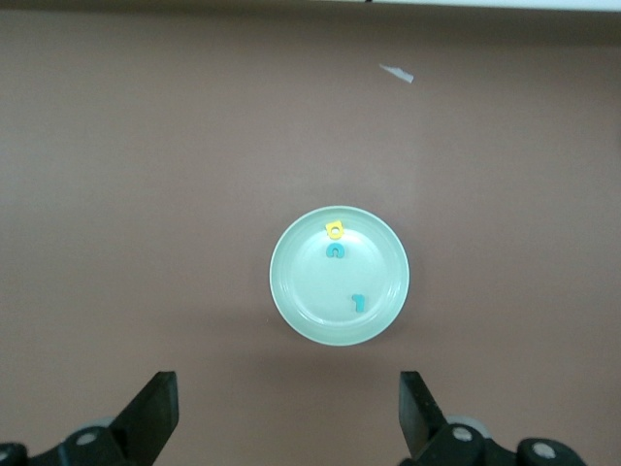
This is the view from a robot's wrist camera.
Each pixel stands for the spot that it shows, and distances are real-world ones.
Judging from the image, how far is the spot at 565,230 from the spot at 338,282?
~340 millimeters.

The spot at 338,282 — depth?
~552 millimeters.

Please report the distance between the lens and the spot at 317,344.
~557 millimeters.

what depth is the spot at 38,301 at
~578 millimeters.

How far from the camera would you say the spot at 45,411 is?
~574 millimeters.

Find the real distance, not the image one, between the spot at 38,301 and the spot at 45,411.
~169 millimeters.

